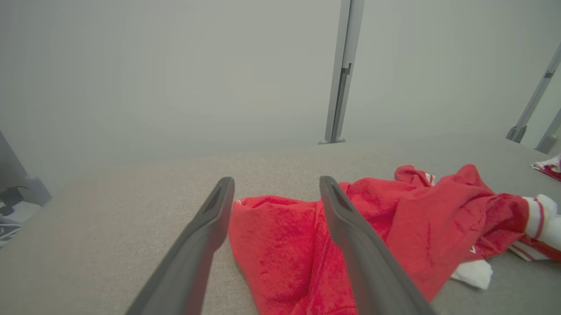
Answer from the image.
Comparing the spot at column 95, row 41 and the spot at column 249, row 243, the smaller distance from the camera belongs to the spot at column 249, row 243.
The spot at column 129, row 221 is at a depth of 0.276 m.
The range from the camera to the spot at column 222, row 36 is 0.568 m.
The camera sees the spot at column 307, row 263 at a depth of 0.189 m.
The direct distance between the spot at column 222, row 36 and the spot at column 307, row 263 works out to 0.584 m.
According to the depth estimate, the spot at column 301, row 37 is 0.620 m from the camera.
